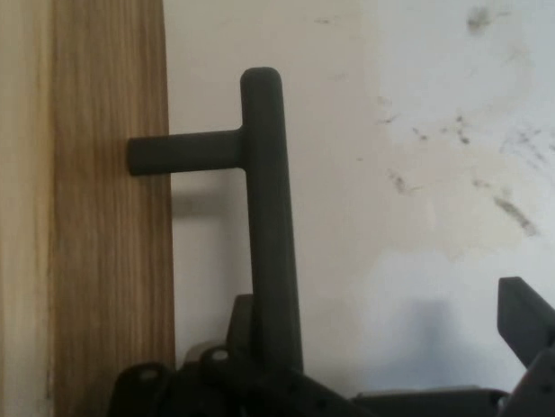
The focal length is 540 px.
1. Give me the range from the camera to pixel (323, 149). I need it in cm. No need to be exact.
Approximately 25 cm.
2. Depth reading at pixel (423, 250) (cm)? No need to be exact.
It's about 24 cm away.
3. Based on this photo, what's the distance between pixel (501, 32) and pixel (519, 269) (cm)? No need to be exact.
11 cm
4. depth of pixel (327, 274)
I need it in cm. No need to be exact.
It's 24 cm away.
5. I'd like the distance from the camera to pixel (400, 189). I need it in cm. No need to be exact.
Its depth is about 25 cm.
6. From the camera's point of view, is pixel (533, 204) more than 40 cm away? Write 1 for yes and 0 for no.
0
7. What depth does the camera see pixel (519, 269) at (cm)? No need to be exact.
24 cm from the camera.
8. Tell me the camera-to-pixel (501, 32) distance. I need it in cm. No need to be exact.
Somewhere near 26 cm.
